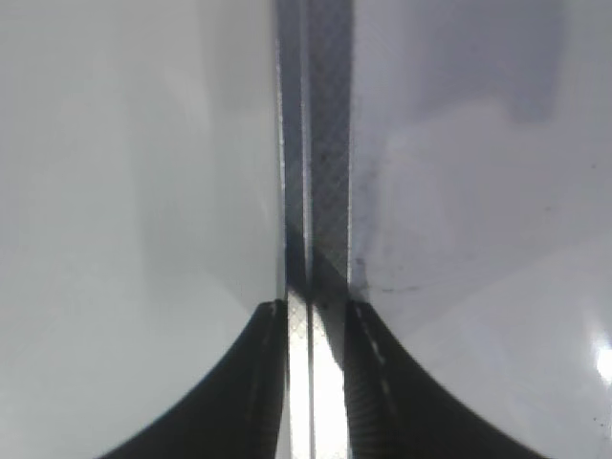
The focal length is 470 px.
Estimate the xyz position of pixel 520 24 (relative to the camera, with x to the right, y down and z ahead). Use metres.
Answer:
(0.047, -0.041, 0.104)

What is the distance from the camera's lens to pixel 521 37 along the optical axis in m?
0.105

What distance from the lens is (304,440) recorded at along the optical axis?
0.439ft

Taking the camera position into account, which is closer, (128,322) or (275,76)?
(275,76)

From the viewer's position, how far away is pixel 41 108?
10.5 cm

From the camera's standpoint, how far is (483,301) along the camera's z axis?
12.7cm

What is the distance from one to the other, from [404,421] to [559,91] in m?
0.083

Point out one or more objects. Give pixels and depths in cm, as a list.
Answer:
- frame rail [308, 191]: 11.0 cm

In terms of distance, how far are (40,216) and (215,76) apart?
5.4 cm

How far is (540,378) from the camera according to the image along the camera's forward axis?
0.447ft

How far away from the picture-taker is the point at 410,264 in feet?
0.399

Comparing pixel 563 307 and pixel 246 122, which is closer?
pixel 246 122

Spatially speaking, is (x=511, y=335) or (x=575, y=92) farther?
(x=511, y=335)

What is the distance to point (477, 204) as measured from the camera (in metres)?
0.117

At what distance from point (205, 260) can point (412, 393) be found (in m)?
0.063

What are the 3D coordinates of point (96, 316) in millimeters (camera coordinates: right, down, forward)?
(-55, 27, 123)

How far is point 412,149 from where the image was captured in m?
0.111

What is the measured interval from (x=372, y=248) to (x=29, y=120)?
0.085m
